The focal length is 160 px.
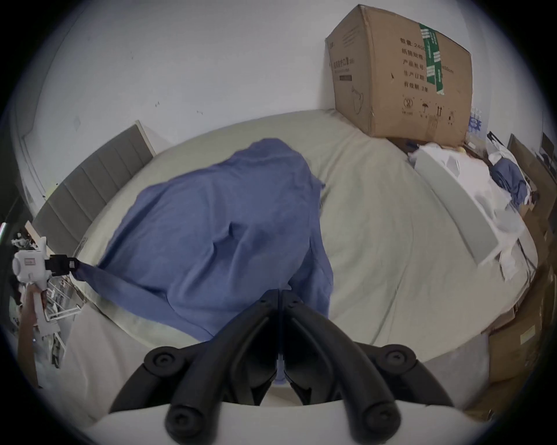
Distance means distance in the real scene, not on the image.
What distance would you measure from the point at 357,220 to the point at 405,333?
18.1 centimetres

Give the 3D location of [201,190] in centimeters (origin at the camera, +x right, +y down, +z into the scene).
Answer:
(-19.7, -8.2, 38.9)

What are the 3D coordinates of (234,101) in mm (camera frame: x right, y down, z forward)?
(-296, -815, 893)

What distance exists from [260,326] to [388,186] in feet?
1.12

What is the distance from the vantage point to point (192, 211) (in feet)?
1.12

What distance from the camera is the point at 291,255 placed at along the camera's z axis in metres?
0.22

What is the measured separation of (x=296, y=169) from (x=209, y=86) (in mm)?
1042

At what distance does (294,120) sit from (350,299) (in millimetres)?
823

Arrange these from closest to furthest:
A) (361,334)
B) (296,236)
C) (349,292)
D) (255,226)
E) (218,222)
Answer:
(361,334) → (349,292) → (296,236) → (255,226) → (218,222)

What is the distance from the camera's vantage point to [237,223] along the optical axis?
0.28 metres

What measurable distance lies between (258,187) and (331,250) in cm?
20.8

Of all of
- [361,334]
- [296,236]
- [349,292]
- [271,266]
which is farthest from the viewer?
[296,236]

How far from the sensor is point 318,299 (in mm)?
174

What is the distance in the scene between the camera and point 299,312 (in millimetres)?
78

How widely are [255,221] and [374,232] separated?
193 mm

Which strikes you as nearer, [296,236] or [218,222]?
[296,236]

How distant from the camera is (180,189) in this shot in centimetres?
43.0

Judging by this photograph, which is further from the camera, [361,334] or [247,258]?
[247,258]

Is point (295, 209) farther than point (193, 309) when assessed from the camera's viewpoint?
Yes

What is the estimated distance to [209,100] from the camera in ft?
2.87

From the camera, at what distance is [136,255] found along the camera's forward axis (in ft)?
0.92

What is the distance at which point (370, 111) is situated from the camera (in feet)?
1.38

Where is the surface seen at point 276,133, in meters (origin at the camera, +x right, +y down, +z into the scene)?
(-0.009, -0.362, 0.611)
